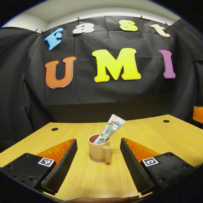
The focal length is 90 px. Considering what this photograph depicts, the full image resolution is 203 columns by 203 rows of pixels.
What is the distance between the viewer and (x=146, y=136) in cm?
40.5

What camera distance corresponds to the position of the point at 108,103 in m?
0.658

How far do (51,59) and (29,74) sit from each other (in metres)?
0.246

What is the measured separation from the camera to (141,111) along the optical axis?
2.185 ft

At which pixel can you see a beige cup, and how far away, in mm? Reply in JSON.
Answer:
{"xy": [97, 150], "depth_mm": 253}

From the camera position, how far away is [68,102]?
64.8 centimetres

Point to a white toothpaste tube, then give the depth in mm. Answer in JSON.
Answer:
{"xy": [109, 131], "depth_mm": 262}

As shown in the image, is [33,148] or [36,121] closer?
[33,148]

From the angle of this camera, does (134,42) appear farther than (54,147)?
Yes

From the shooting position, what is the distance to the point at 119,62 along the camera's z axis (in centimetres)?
60.8

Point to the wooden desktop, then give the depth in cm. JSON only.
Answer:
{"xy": [162, 138], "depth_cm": 34.9}

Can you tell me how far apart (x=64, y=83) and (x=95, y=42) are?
46.3cm

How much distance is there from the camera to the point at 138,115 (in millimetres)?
673

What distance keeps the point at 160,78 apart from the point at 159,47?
0.343 m

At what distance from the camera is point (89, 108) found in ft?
2.171

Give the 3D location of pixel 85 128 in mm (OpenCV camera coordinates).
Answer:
(-109, 200, 565)

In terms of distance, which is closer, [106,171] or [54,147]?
[54,147]

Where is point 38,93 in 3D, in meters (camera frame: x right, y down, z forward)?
(-0.529, -0.075, 0.614)

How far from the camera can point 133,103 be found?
0.656 m

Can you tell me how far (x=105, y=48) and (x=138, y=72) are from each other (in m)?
0.332
